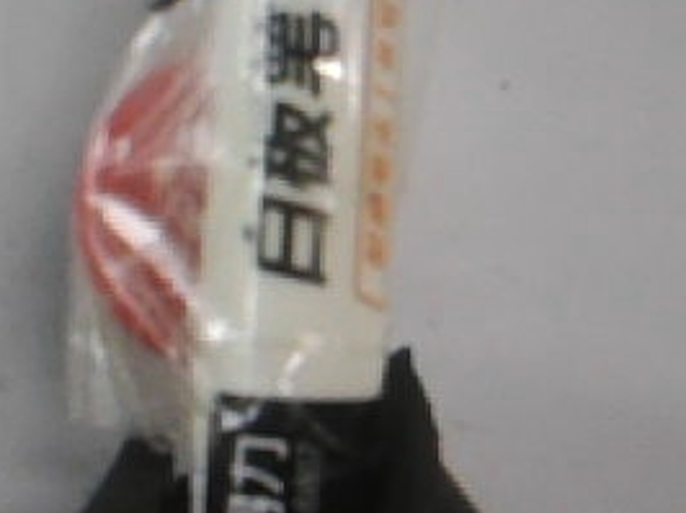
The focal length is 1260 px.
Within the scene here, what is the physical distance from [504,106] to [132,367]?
0.048 m

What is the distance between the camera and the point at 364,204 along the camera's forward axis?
0.348ft

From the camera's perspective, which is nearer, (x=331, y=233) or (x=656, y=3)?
(x=331, y=233)

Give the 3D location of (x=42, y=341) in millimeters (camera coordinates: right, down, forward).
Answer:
(-33, 9, 138)

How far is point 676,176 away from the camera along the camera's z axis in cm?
13.4

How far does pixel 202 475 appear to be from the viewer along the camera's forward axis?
0.106m

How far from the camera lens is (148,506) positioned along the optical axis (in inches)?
4.08

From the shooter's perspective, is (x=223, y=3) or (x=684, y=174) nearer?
(x=223, y=3)

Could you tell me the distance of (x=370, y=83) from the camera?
106mm

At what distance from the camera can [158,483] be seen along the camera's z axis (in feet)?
0.353

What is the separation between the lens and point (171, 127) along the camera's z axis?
4.21 inches

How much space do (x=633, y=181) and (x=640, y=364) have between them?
21 millimetres

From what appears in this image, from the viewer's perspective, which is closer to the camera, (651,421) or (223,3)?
(223,3)

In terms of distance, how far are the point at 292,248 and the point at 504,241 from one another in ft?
0.123

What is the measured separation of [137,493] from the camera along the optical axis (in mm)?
106

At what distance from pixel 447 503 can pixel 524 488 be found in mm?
44

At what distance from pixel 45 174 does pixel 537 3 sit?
5.4 centimetres

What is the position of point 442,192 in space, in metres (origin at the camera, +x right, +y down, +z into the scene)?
(0.010, -0.007, 0.134)

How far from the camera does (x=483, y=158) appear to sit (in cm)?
13.3

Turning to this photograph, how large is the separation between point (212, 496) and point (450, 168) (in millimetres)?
46

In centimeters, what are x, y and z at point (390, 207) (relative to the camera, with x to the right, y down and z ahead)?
(0.4, -0.4, 10.8)
